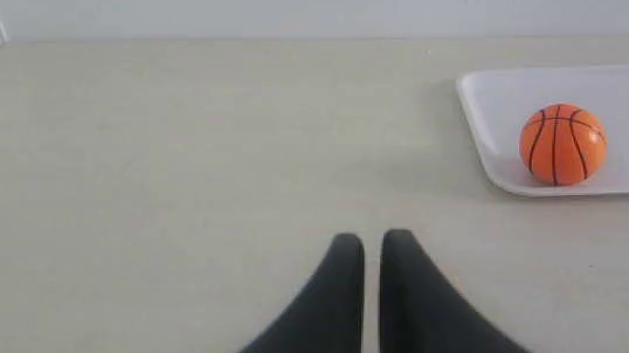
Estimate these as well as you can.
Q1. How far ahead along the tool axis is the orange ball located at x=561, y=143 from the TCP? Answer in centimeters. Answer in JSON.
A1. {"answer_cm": 27.4}

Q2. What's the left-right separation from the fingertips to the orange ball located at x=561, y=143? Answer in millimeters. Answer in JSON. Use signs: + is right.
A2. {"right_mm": 130}

